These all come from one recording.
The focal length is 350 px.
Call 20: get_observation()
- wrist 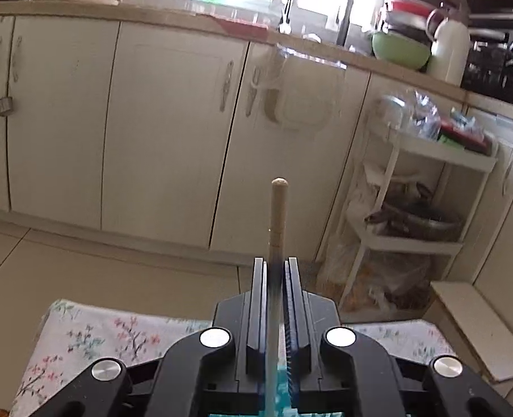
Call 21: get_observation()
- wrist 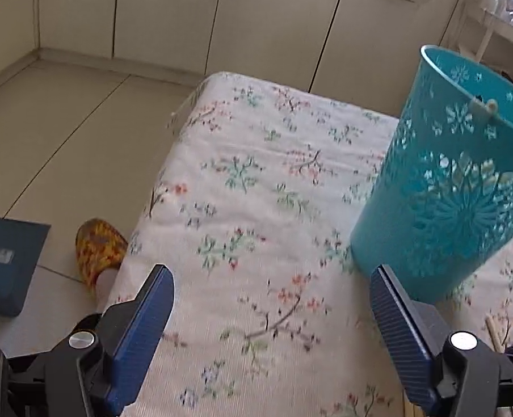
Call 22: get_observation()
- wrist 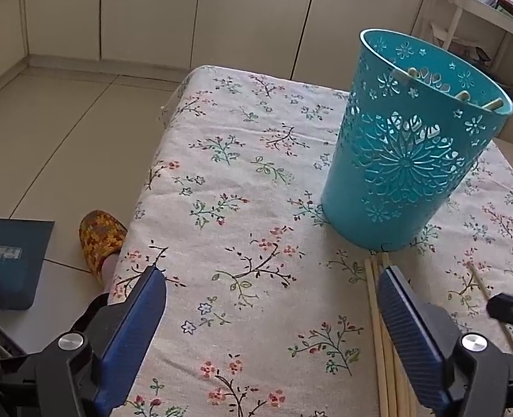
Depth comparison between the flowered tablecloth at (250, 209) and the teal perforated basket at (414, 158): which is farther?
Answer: flowered tablecloth
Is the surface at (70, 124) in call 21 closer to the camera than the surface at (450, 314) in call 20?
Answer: No
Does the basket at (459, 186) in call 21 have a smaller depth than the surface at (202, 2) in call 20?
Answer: Yes
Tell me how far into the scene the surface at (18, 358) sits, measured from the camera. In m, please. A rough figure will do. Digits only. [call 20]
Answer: 0.64
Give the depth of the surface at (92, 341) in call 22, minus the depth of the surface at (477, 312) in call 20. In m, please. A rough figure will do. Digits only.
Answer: -0.69
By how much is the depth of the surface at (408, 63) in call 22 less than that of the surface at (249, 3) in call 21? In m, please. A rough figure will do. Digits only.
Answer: 0.68
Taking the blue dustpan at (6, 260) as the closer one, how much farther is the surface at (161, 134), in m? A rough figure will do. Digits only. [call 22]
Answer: 0.42
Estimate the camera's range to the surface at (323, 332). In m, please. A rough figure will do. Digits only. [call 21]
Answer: 0.21
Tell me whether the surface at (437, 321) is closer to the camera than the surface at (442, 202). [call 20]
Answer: Yes
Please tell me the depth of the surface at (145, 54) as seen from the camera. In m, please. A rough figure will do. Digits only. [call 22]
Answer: 1.16
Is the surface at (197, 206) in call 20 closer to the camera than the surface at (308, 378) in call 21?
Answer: No
